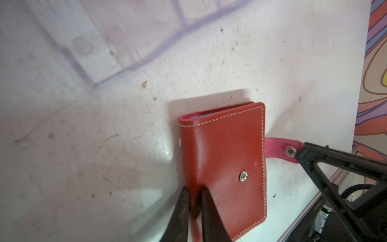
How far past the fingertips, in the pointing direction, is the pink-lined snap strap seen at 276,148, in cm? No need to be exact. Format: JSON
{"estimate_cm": 4}
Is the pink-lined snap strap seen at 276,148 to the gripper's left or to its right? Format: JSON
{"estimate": "right"}
